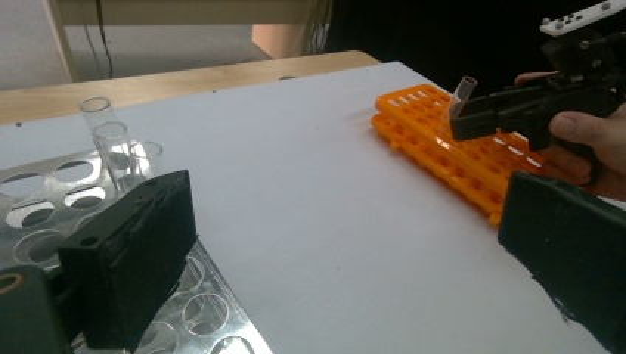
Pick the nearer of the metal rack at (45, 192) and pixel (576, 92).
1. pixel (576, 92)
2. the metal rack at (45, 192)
2
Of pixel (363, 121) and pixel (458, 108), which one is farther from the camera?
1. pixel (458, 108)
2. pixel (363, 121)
2
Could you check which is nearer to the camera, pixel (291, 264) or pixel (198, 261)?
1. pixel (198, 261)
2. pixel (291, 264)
1
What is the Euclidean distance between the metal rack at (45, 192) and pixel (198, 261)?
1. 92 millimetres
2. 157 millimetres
1
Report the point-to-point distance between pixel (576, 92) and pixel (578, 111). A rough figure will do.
17 millimetres
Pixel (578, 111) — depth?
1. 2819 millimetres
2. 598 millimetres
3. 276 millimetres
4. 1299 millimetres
3
